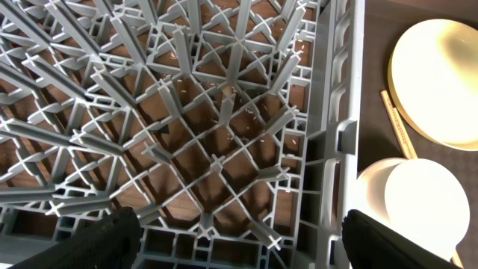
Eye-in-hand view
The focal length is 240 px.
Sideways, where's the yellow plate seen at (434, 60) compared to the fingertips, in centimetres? 27.3 centimetres right
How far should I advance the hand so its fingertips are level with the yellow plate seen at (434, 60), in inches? 11.1 inches
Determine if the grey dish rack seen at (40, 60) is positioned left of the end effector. Yep
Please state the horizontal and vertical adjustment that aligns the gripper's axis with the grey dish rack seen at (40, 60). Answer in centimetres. 16.2 centimetres left / 4.1 centimetres up
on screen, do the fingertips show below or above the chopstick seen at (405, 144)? Below
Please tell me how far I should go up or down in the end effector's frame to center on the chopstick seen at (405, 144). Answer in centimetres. 7.4 centimetres down
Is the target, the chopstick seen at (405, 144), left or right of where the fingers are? Right
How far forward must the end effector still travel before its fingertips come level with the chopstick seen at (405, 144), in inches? 7.9 inches
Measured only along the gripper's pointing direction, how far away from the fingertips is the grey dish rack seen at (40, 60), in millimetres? 131 millimetres
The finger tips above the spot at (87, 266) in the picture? Yep
